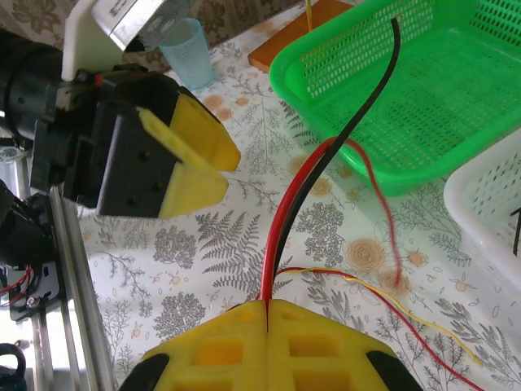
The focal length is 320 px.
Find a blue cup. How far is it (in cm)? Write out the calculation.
Position in the image: (183, 48)
Edges: (167, 60), (207, 48)
Size in the image = √((207 − 167)² + (60 − 48)²) = 42 px
True size ≈ 7.0 cm
Distance from the camera = focal length × true size / size in the image = 320 × 7.0 / 42 = 53.3 cm
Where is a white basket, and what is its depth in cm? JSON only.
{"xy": [482, 191], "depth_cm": 29.9}
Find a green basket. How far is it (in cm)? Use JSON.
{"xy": [449, 101], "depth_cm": 44.3}
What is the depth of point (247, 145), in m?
0.482
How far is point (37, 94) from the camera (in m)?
0.174
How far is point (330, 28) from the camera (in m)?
0.432
